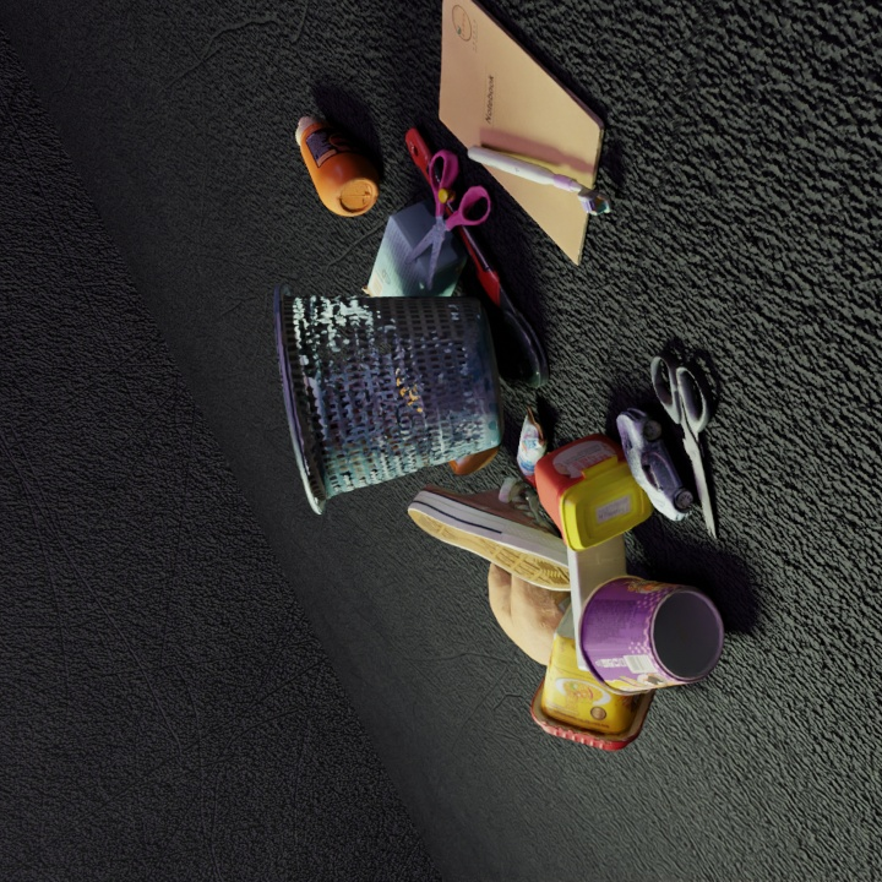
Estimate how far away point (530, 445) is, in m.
1.138
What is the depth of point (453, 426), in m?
1.248
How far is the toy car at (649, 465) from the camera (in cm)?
94.3
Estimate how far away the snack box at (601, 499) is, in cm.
100.4
